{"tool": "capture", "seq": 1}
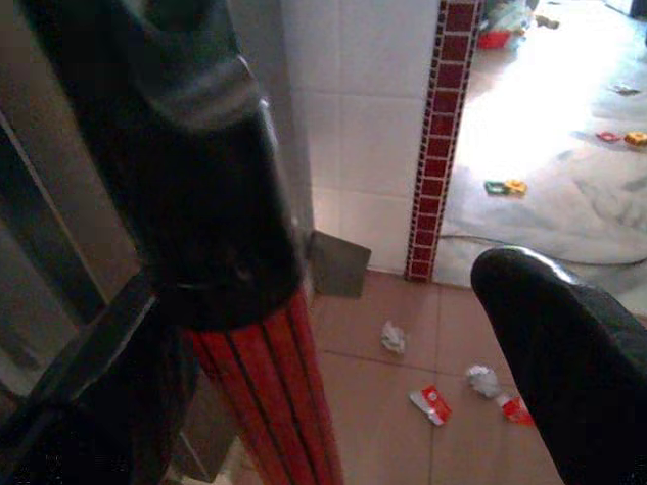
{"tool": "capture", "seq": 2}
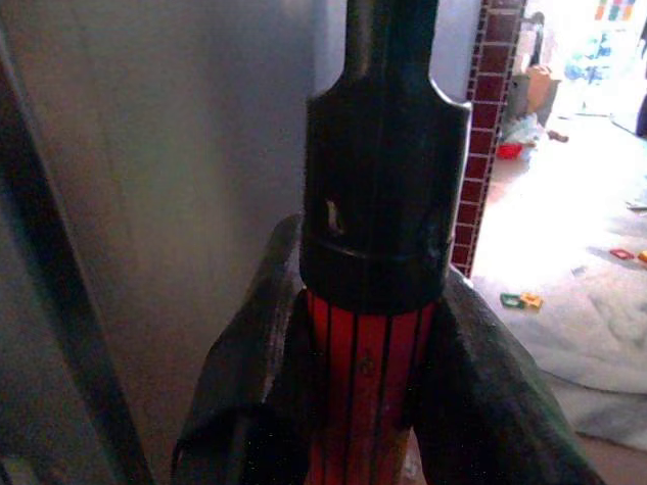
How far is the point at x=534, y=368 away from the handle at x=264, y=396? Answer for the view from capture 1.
A straight line from the point at x=534, y=368 to the handle at x=264, y=396 would be 50 millimeters long.
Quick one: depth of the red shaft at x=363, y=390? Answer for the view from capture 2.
Measured from the camera, the red shaft at x=363, y=390 is 67 millimeters away.
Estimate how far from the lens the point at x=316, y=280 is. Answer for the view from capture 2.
Relative to the camera, the point at x=316, y=280 sits at a depth of 64 millimeters.
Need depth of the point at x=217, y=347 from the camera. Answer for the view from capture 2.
The depth of the point at x=217, y=347 is 62 millimeters.
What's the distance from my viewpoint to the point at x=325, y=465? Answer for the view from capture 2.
The range from the camera to the point at x=325, y=465 is 80 millimeters.
